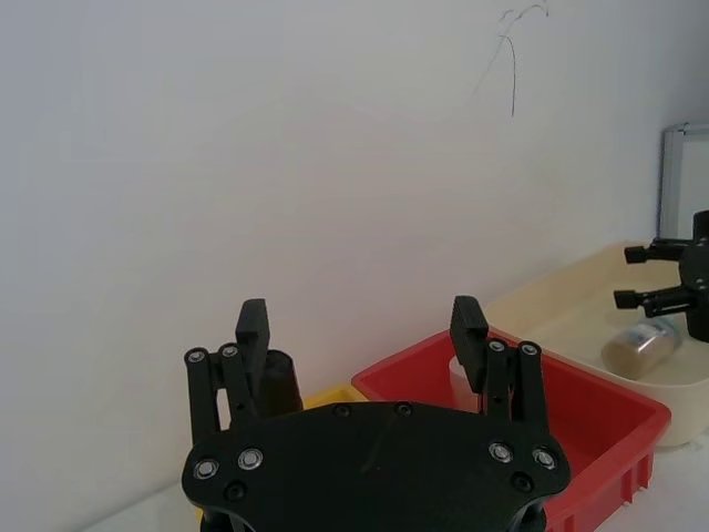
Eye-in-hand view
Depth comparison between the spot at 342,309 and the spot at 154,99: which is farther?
The spot at 342,309, it's more distant.
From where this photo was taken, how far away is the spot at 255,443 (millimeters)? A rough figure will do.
Its depth is about 113 mm.
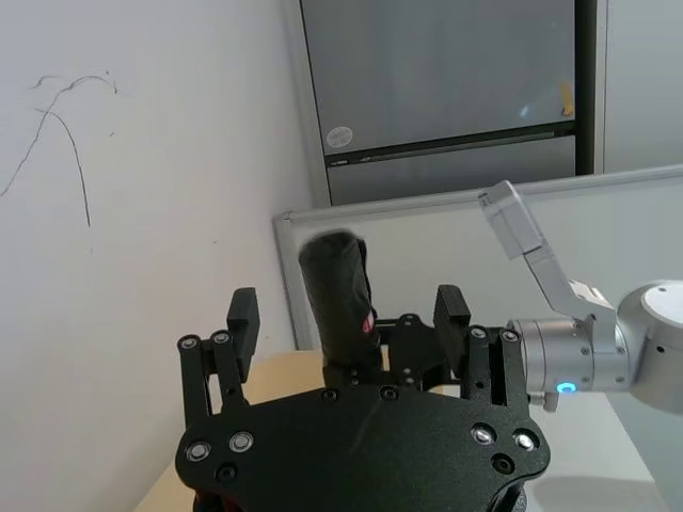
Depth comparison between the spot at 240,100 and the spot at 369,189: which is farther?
The spot at 369,189, it's more distant.
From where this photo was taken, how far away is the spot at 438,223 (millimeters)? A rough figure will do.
Its depth is about 712 mm.
